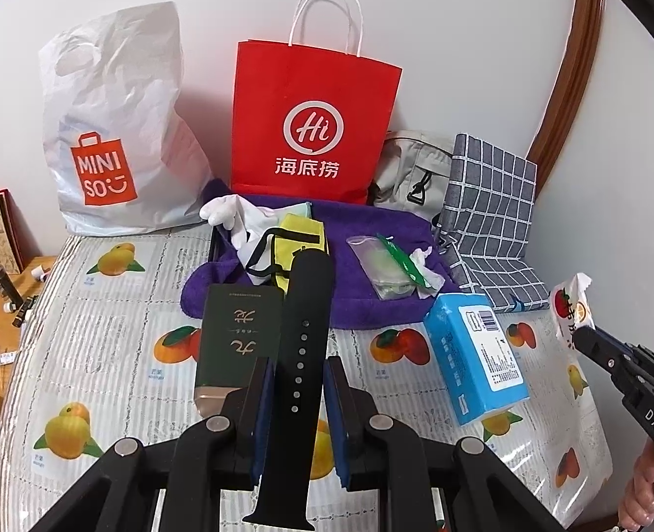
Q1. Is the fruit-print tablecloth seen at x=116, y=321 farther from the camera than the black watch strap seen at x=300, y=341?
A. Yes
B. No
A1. A

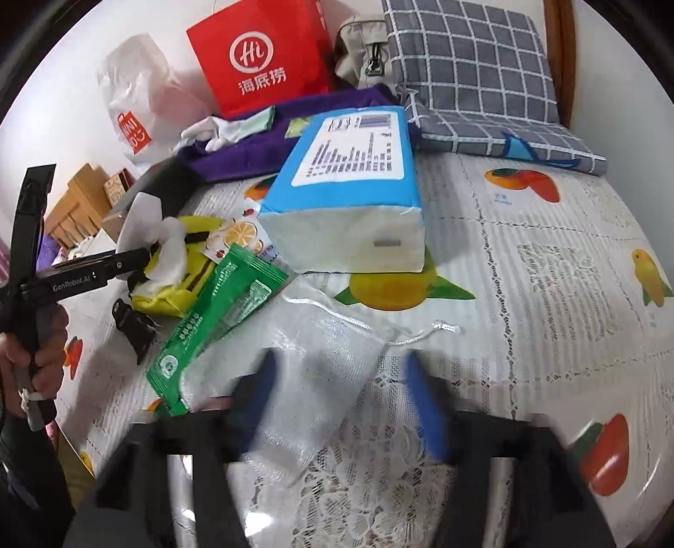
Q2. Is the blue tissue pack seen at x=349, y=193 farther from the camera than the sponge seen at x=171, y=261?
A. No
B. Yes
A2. A

